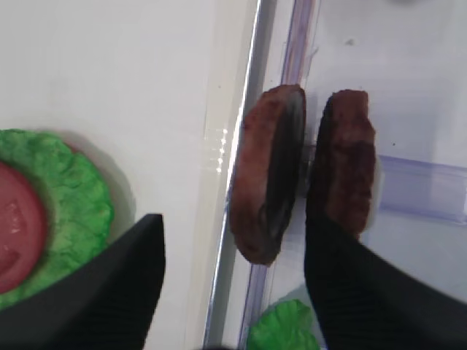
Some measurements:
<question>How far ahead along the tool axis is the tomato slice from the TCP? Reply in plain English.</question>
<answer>8.5 cm or so.</answer>
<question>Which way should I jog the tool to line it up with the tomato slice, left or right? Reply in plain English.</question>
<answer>left</answer>
